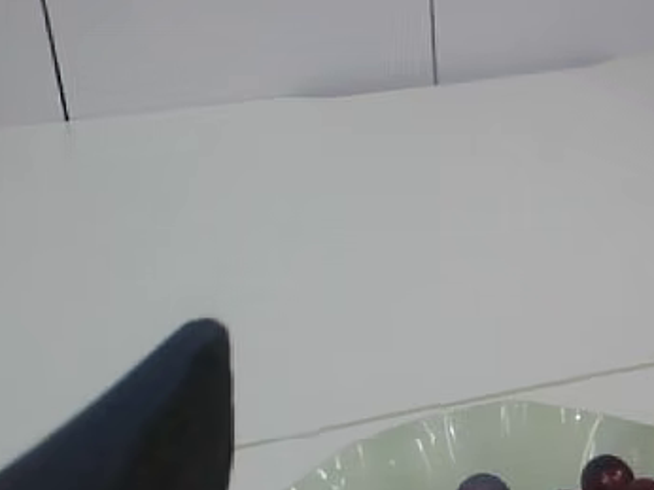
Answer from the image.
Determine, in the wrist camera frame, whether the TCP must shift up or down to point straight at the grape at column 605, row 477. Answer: Down.
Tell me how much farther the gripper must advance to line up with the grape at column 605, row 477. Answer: 0.150 meters in the pointing direction.
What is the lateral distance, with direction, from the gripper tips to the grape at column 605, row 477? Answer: Should be 0.052 meters right.
